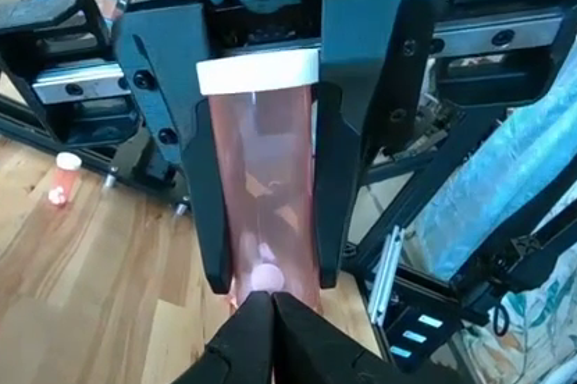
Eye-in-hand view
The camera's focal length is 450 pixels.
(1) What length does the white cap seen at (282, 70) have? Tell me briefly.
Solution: Maybe 35 millimeters.
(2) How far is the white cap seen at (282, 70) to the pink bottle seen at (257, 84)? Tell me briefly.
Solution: It's about 8 millimeters.
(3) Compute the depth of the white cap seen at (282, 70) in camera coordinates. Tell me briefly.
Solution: The white cap seen at (282, 70) sits about 123 millimeters away.
